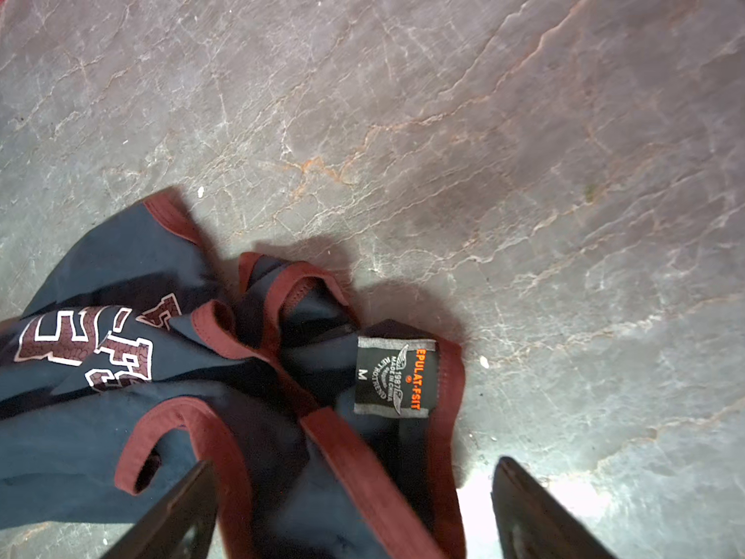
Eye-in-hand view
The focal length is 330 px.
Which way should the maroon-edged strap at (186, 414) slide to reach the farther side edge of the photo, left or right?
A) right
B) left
A)

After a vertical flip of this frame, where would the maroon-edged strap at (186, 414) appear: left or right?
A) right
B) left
B)

